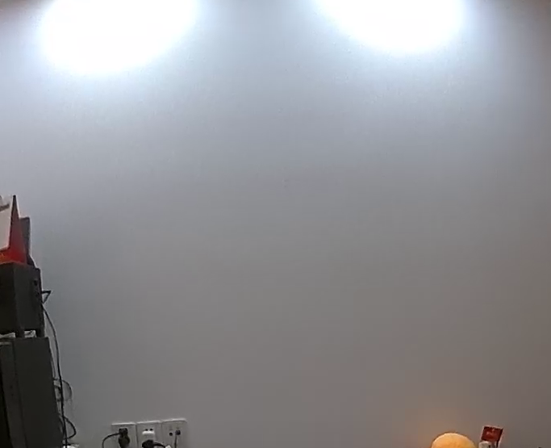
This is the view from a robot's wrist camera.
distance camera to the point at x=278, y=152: 1.66 metres
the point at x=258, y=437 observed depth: 1.45 metres
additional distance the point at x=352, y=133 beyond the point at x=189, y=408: 0.23 metres
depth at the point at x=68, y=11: 1.77 metres
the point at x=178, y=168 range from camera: 1.63 metres
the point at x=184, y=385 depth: 1.47 metres
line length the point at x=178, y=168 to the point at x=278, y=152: 0.33 metres
